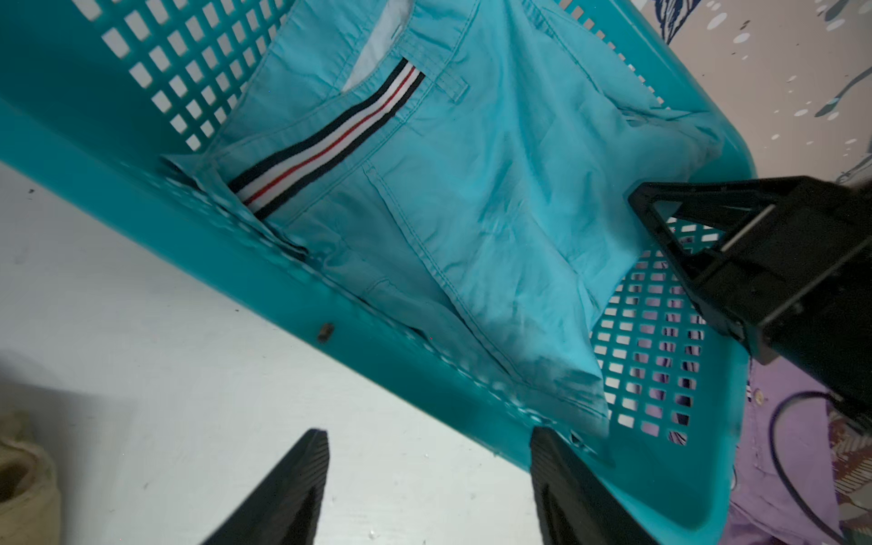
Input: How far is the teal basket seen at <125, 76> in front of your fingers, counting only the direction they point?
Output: 7.6cm
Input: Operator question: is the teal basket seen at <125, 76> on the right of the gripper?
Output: no
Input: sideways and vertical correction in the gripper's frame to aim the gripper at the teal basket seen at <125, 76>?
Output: 12.1cm left / 9.7cm up
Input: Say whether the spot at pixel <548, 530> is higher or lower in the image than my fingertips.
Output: lower
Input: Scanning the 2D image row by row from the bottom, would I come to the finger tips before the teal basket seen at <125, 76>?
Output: yes
